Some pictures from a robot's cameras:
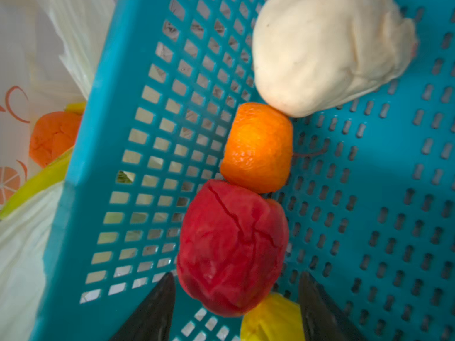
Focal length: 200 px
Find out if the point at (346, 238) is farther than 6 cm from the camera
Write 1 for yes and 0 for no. 1
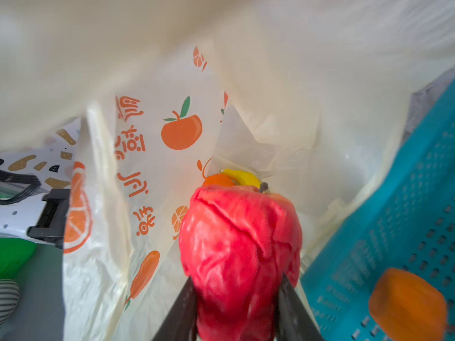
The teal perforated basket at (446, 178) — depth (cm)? 19.4
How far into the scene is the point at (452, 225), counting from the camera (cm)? 18.4
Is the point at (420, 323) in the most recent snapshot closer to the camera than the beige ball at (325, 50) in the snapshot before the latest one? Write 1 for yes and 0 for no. 0
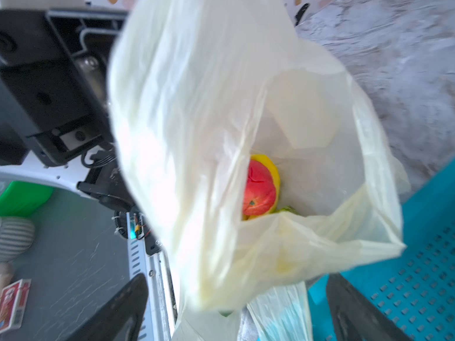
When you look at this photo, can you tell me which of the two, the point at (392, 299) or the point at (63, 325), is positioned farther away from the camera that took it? point at (63, 325)
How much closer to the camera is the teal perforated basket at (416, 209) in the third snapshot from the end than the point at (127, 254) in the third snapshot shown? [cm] 29.5
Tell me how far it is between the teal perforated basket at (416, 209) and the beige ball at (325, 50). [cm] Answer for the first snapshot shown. 10.3
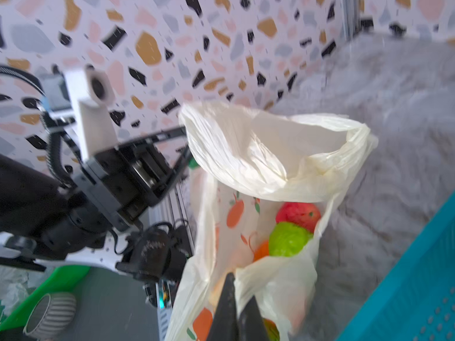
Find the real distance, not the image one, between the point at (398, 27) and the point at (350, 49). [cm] 11.7
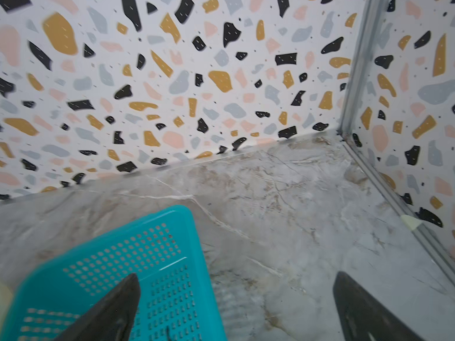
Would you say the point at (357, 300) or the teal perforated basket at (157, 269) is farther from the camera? teal perforated basket at (157, 269)
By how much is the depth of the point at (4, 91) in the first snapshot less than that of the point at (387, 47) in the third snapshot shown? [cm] 19.3
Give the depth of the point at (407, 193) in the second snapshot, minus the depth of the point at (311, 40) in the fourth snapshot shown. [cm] -44.8
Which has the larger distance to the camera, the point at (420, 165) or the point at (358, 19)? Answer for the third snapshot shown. point at (358, 19)
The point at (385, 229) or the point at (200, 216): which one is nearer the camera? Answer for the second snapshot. point at (200, 216)
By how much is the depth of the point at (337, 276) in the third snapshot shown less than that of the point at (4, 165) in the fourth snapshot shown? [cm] 10.0
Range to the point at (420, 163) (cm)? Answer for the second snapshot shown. 14.3
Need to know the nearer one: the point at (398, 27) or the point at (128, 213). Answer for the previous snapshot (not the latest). point at (128, 213)
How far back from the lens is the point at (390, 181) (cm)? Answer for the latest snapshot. 45.3
